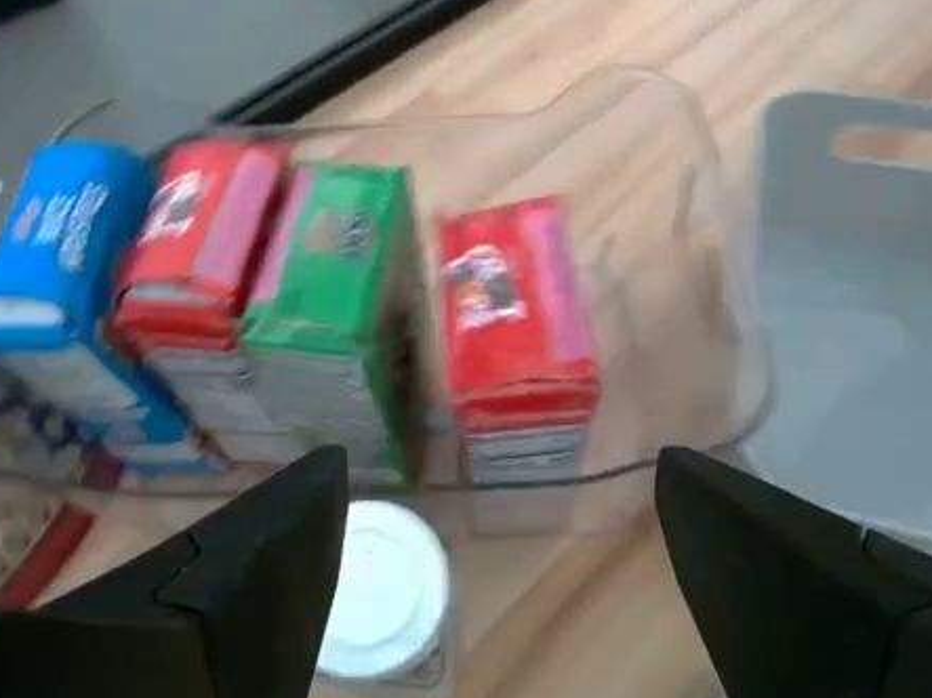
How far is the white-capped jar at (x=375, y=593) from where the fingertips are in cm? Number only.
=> 8.2
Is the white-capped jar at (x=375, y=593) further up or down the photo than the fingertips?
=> down
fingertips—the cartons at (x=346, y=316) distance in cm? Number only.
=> 10.0
